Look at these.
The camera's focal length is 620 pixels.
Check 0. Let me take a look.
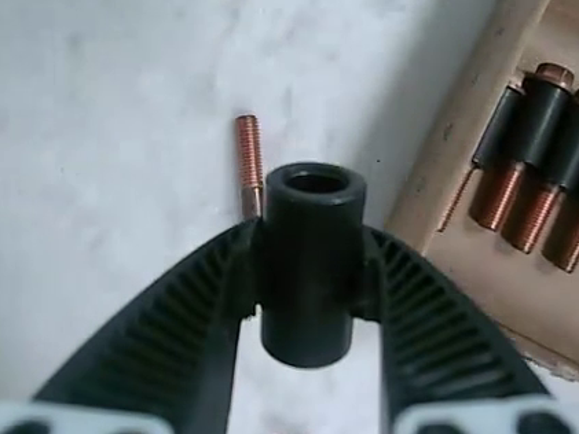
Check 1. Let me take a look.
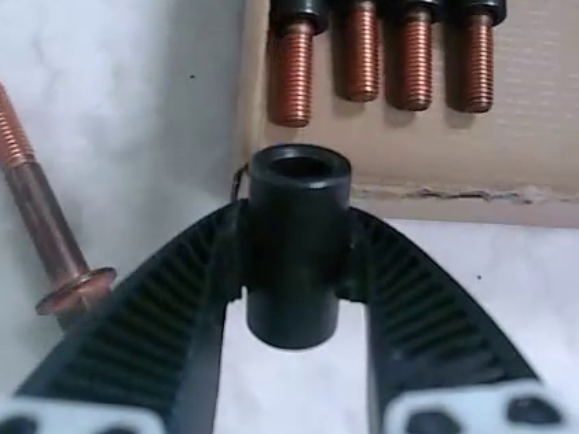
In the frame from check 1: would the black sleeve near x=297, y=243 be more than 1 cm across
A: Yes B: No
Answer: A: Yes
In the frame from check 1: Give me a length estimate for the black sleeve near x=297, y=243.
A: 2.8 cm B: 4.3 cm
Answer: B: 4.3 cm
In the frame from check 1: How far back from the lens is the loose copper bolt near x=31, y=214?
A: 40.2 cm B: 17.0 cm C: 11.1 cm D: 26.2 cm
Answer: B: 17.0 cm
